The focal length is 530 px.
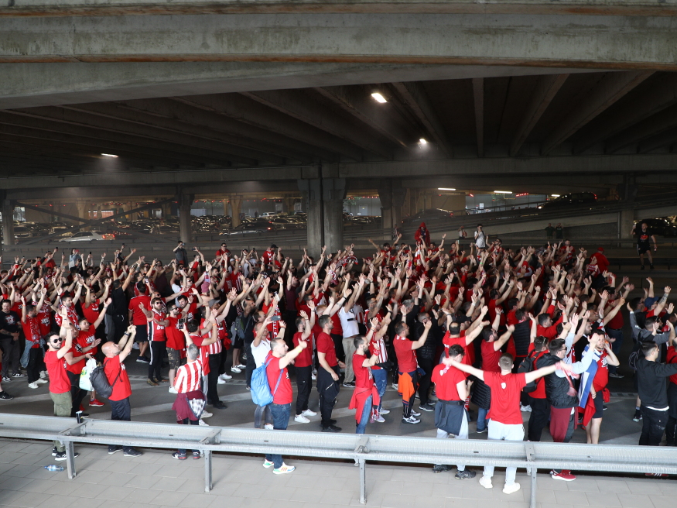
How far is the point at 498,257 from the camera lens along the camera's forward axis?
15.2 m

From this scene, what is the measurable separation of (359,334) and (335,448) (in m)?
4.22

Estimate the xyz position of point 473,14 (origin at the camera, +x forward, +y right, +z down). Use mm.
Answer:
(5193, 1352, -2385)

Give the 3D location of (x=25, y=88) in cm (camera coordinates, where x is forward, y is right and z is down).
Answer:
(648, -369, -196)

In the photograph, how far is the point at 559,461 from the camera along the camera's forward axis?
4930mm

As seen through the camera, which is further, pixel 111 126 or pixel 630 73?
pixel 111 126

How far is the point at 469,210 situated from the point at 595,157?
27.3 meters

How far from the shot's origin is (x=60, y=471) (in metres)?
6.36

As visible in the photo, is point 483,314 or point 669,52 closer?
point 669,52

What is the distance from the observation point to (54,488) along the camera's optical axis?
6.01 metres

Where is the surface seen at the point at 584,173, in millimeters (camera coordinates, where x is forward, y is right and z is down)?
(22103, 10567, -3469)

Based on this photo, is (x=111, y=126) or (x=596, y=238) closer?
(x=111, y=126)

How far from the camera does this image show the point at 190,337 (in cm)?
700

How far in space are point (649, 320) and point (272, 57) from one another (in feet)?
19.1

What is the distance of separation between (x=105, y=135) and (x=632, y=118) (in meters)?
14.7

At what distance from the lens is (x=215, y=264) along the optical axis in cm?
1493

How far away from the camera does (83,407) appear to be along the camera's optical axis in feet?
28.7

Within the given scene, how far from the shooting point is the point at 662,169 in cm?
2061

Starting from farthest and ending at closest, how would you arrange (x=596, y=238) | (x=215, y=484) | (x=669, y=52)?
(x=596, y=238) > (x=215, y=484) > (x=669, y=52)

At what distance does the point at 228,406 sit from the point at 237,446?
3198 mm

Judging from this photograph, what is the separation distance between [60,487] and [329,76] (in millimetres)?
5495

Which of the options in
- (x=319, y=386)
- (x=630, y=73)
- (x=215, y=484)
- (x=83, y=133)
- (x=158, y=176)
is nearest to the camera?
(x=215, y=484)

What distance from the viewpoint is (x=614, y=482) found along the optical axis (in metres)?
5.46
